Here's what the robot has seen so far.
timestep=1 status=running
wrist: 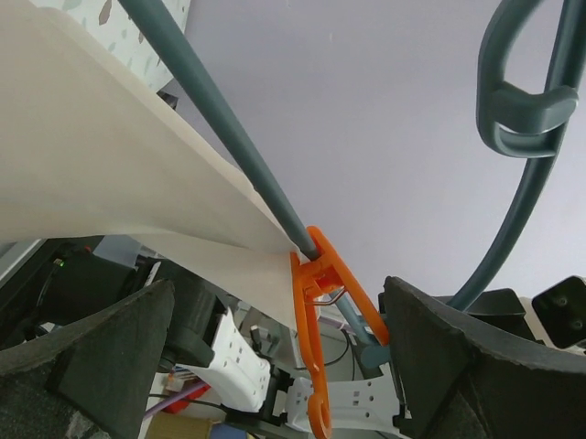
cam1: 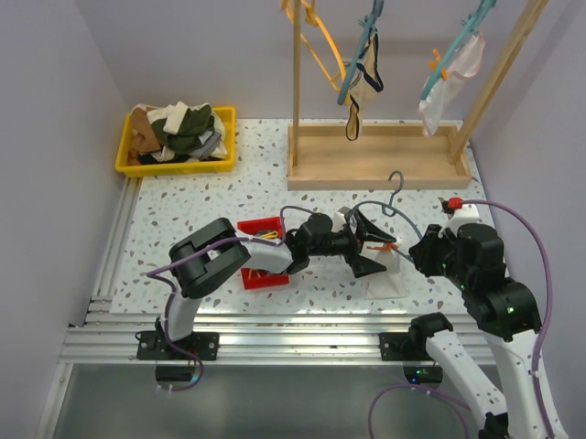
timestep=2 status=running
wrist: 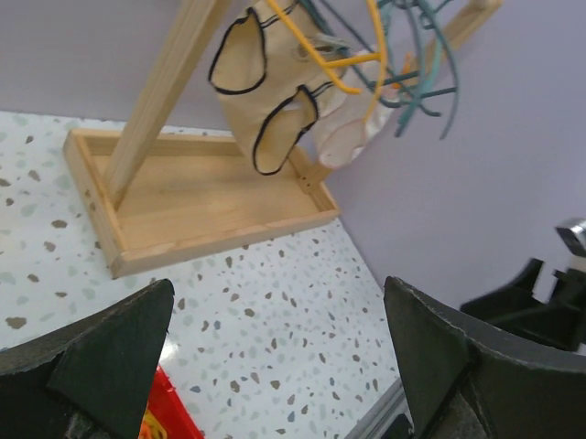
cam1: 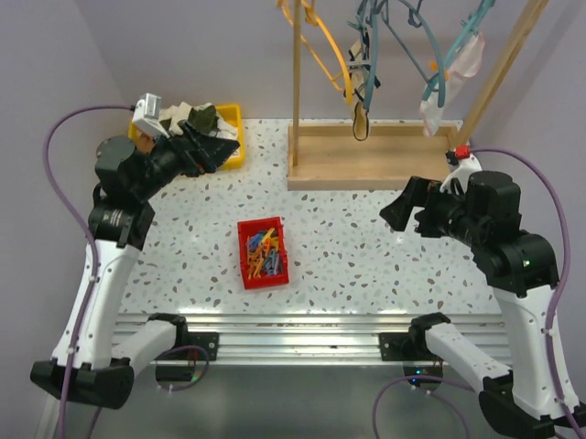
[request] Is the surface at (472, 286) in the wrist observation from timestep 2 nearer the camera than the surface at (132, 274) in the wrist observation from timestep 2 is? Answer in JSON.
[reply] {"value": false}
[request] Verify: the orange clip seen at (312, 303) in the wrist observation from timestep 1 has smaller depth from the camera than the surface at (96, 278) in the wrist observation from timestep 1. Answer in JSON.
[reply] {"value": true}
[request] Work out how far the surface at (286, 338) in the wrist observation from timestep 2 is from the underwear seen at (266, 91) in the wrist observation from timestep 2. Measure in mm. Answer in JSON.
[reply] {"value_mm": 434}
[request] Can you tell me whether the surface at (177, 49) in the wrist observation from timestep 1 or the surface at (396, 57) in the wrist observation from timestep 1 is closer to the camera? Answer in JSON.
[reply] {"value": "surface at (177, 49) in the wrist observation from timestep 1"}
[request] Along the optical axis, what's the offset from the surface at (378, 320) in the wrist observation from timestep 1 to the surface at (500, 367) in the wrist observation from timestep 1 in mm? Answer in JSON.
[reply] {"value_mm": -69}
